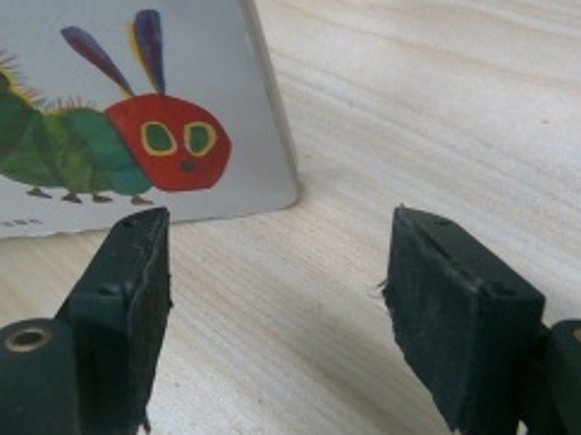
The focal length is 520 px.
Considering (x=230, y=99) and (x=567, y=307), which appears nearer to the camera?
(x=230, y=99)

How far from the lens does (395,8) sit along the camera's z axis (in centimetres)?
18.0

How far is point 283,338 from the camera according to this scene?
5.90 inches

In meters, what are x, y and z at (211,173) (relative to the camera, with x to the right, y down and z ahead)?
(-0.022, -0.012, 0.143)

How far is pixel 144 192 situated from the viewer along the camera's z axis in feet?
0.484

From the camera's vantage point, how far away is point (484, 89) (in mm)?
163

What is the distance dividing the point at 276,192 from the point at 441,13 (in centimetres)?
8.3

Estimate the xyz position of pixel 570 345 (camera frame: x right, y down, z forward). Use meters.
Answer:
(0.035, 0.016, 0.071)

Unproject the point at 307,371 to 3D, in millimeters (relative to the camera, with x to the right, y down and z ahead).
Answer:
(4, 43, 145)

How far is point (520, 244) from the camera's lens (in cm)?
14.5

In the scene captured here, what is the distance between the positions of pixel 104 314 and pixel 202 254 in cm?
9.7

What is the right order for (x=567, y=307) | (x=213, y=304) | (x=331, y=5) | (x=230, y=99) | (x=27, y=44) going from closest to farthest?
1. (x=27, y=44)
2. (x=230, y=99)
3. (x=567, y=307)
4. (x=213, y=304)
5. (x=331, y=5)

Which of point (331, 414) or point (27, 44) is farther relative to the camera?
point (331, 414)

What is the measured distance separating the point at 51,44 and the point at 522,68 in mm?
137

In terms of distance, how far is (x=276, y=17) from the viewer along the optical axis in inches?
7.53

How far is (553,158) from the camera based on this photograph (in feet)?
0.495

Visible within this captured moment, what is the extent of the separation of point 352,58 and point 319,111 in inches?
0.87

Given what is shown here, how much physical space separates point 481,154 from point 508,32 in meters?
0.043

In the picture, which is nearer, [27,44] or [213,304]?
[27,44]

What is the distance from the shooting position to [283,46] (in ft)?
0.610

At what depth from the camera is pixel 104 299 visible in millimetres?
67

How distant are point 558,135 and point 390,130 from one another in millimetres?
45

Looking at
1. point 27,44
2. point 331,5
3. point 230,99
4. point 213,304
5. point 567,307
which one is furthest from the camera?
point 331,5
